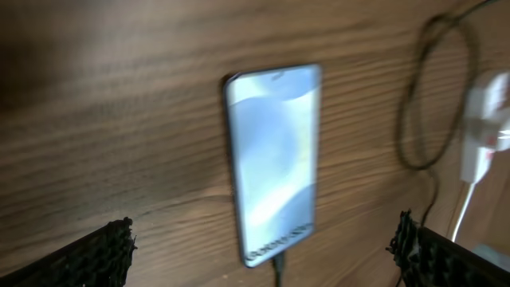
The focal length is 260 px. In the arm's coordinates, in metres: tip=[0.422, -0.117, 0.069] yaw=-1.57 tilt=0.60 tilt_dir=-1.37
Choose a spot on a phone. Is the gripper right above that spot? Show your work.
Phone: pixel (276, 159)
Where the gripper would land: (180, 161)
Gap right in the image ≈ 0.068 m
Gap up in the image ≈ -0.011 m
Image right, in the arm's axes = (cos(yaw), sin(yaw)) = (cos(-1.57), sin(-1.57)) = (0.001, -1.000)
Image up, in the arm's axes = (-sin(yaw), cos(yaw)) = (1.000, 0.001)
Move = gap right · image right + gap up · image up = 0.068 · (0.001, -1.000) + (-0.011) · (1.000, 0.001) = (-0.011, -0.068) m
Target = tip + move = (0.422, -0.117) + (-0.011, -0.068) = (0.411, -0.185) m
Length of the move = √((-0.011)² + (-0.068)²) = 0.069 m
Lined up (within 0.02 m)? 0.069 ≥ 0.02, so no
